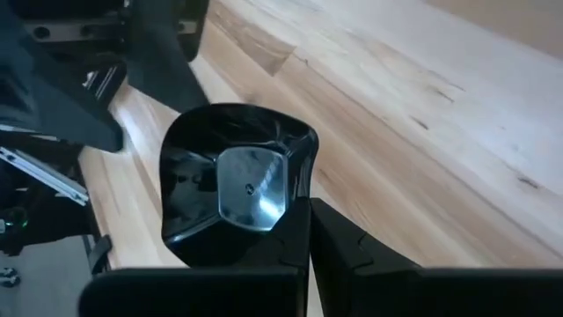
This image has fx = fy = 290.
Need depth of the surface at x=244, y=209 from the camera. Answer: roughly 13.2 cm
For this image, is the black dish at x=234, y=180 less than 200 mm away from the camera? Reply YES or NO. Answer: YES
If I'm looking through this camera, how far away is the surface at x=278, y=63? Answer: roughly 31.7 cm
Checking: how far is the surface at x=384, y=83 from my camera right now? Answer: roughly 24.7 cm
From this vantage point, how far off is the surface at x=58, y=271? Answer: roughly 205.6 cm
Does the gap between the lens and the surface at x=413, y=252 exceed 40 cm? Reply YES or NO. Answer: NO
